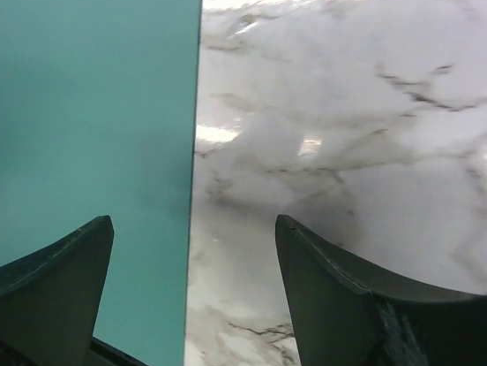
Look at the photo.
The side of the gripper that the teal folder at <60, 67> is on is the left.
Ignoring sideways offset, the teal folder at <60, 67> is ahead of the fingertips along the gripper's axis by nine centimetres.
